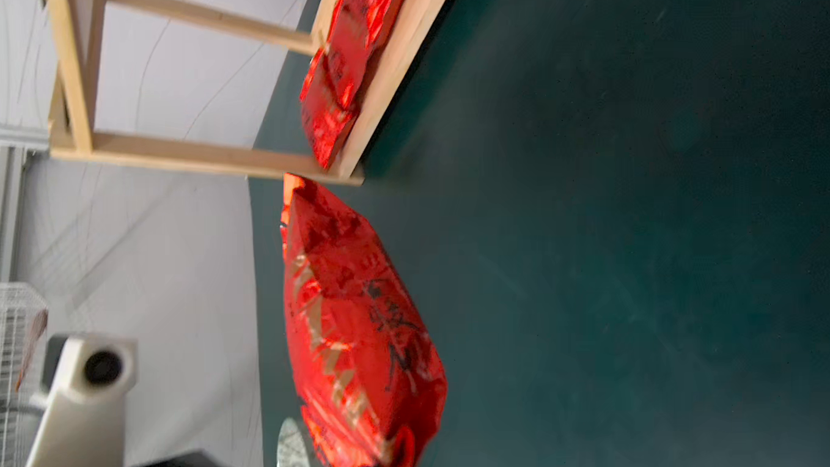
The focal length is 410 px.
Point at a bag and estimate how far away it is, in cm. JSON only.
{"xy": [367, 365], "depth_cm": 9.1}
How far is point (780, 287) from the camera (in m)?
0.126
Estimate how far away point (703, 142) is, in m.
0.144
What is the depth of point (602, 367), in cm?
17.4
